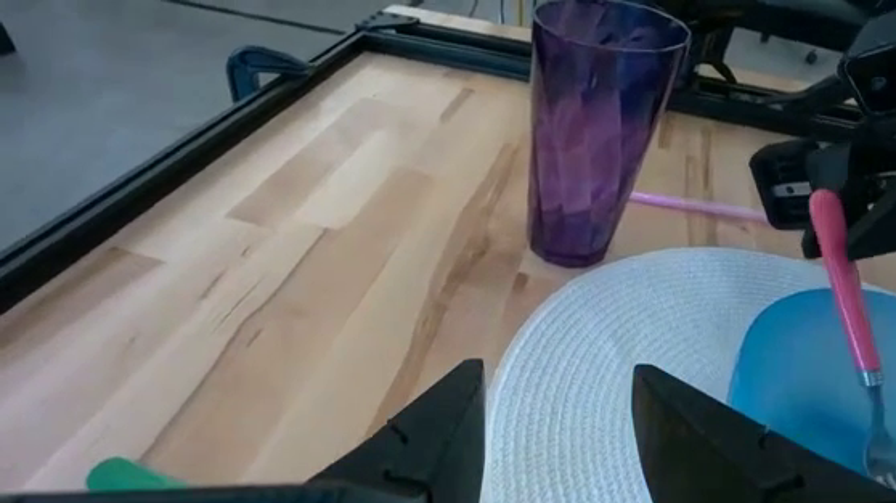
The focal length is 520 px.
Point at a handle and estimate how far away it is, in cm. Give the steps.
Location: (826, 206)
Endpoints: (820, 189), (873, 385)
Apparent size = sqrt((873 - 820)^2 + (385 - 189)^2) = 203 px
Actual size ≈ 10.3 cm
Distance = focal length * actual size / apparent size = 520 * 10.3 / 203 = 26.4 cm
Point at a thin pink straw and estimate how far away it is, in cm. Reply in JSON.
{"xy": [704, 208], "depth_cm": 44.6}
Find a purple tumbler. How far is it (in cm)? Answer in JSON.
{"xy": [580, 126], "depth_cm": 29.3}
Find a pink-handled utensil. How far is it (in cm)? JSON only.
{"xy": [887, 463], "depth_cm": 27.7}
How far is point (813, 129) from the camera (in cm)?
56.2
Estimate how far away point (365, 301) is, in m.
0.332
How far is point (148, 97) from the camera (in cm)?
221.2
